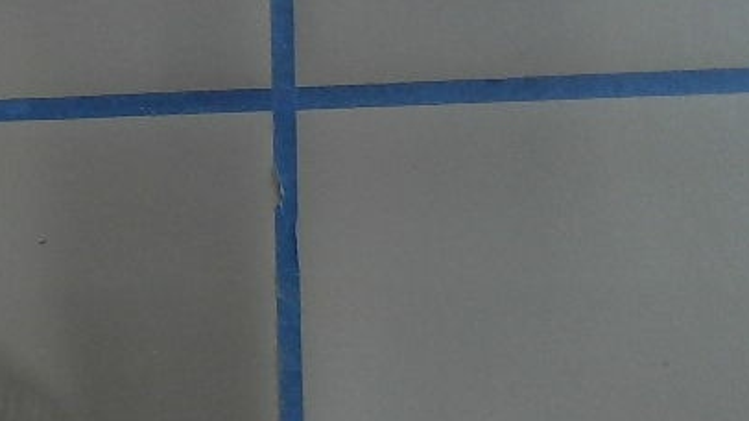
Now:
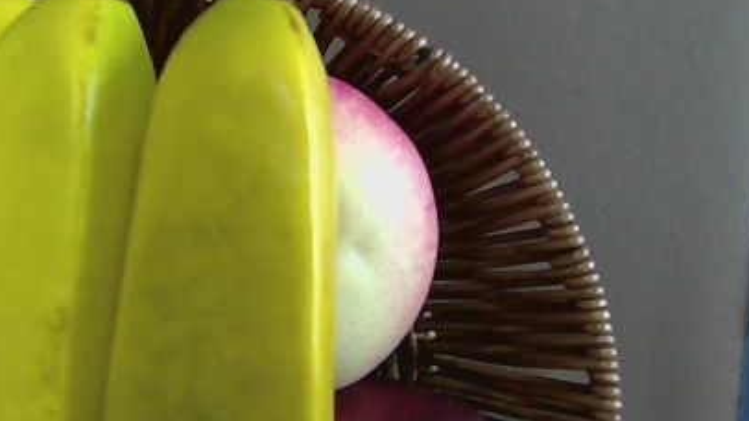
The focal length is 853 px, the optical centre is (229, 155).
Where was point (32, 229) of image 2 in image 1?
out of view
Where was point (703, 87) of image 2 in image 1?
[234, 410]
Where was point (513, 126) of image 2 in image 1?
out of view
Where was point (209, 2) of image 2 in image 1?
out of view
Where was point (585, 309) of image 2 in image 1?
out of view
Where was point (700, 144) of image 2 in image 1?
out of view
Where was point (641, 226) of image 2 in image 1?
out of view
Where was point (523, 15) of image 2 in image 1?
[105, 371]
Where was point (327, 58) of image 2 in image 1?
out of view
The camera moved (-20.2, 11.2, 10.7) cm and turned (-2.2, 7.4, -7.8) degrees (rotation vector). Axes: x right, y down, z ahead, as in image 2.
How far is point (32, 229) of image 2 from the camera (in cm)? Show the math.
Same point in image 1: out of view, so can't triangulate
Estimated depth ~ 14.8 cm
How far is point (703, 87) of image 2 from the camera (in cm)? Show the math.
Same point in image 1: (234, 410)
Lens distortion: small
Without the rotation = (234, 410) rotated by (2.2, -7.4, 7.8) degrees = (92, 368)
Parallax in x = 92 - 703 = -611 px
Pixels from centre = 92 - 229 = -137 px
Depth = (focal length * move right - pixels from centre * move ahead) / parallax = (853 * (-20.2) - (-137) * 10.7) / (-611) = (-17230.6 - (-1465.9)) / (-611) = -15764.7 / (-611) = 25.8 cm
